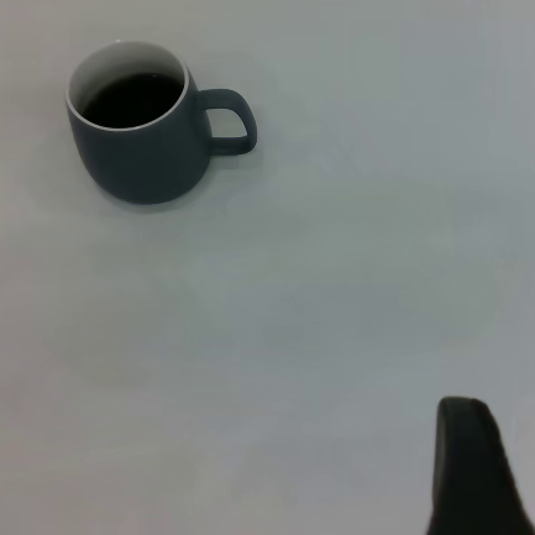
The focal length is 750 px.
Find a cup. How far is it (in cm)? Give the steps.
Location: (148, 151)
Edge pixels: (108, 46), (197, 183)
Size in the image = √((197 - 108)² + (183 - 46)²) = 163 px
Actual size ≈ 11.7 cm
Distance from the camera = focal length · actual size / size in the image = 750 · 11.7 / 163 = 53.8 cm
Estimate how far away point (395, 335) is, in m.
0.51
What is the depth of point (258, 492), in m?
0.46
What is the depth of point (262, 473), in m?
0.46
